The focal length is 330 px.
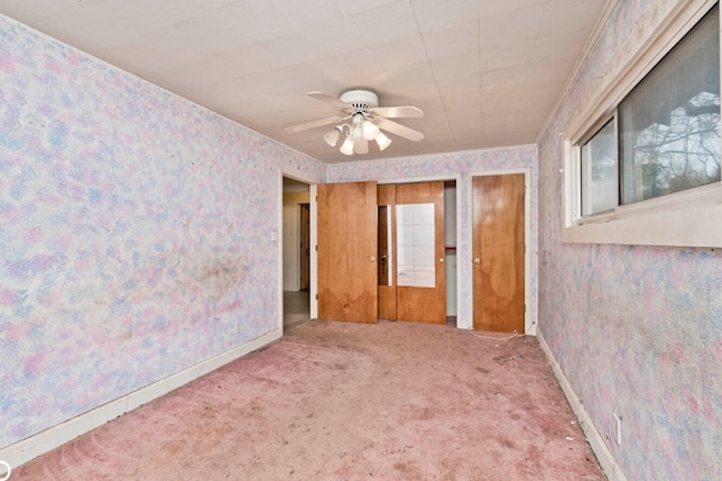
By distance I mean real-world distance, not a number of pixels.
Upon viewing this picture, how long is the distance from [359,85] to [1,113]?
210cm

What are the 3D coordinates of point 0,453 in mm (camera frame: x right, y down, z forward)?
(-1863, 1101, 1630)

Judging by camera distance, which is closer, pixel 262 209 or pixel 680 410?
pixel 680 410

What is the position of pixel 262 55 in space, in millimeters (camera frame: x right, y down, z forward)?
(-626, -1174, 2055)

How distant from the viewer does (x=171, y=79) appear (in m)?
2.35

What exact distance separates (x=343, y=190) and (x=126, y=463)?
3.74m

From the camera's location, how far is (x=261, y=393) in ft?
8.46

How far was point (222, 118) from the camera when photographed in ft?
10.1

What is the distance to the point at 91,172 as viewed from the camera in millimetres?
2028

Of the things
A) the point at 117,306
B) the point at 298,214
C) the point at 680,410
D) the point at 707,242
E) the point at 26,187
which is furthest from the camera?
the point at 298,214

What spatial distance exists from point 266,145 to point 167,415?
9.03 feet

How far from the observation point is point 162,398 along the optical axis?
2.45 m

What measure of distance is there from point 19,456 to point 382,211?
13.7ft

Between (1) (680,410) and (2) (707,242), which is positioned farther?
(1) (680,410)

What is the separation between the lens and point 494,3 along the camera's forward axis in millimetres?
1646

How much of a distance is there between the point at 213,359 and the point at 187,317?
19.9 inches

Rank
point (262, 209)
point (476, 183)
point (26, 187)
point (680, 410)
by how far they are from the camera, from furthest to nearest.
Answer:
point (476, 183) > point (262, 209) > point (26, 187) > point (680, 410)

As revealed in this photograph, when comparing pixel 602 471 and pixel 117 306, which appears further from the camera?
pixel 117 306

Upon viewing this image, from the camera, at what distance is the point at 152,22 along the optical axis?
5.64 ft

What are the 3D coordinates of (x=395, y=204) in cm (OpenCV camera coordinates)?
(49, -53, 482)

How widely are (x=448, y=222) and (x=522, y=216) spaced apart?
3.37 ft

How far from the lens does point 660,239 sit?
1208mm

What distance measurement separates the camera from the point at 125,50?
77.4 inches
